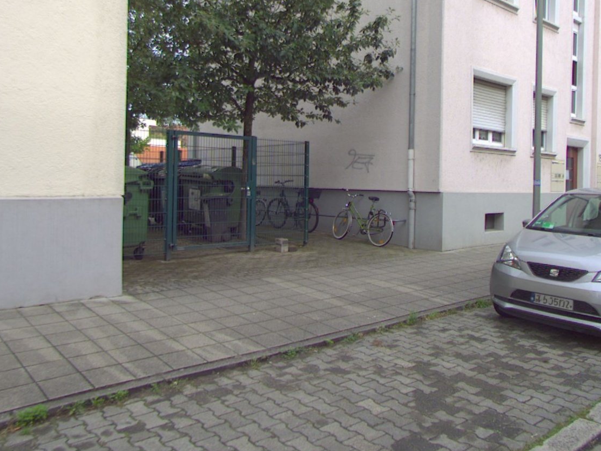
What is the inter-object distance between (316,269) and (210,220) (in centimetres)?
322

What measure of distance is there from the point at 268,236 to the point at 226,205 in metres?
1.23

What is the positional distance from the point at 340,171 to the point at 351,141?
72 cm

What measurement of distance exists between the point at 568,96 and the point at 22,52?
13097mm

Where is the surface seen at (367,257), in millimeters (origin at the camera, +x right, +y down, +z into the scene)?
(1133, 515, 9077)

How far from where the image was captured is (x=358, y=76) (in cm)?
1000

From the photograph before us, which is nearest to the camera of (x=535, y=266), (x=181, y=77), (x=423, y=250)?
(x=535, y=266)

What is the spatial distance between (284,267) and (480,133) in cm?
594

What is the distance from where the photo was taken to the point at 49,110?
5329 millimetres

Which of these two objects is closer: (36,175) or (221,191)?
(36,175)

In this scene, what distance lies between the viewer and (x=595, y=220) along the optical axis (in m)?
7.06

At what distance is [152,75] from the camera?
8.78 m

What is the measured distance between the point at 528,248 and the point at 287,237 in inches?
240

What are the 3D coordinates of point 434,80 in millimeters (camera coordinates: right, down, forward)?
(2578, -2670, 10199)

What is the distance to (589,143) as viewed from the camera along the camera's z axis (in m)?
15.2

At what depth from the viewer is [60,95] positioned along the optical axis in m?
5.39

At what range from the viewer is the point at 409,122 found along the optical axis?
1067 cm

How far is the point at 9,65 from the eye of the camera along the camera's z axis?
5.07 metres

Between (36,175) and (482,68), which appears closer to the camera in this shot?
(36,175)

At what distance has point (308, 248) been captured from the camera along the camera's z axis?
32.5 ft

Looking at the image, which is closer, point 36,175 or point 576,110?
point 36,175

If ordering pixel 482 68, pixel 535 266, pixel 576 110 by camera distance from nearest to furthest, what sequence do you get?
1. pixel 535 266
2. pixel 482 68
3. pixel 576 110

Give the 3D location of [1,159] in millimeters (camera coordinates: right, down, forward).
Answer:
(-2882, -615, 5065)
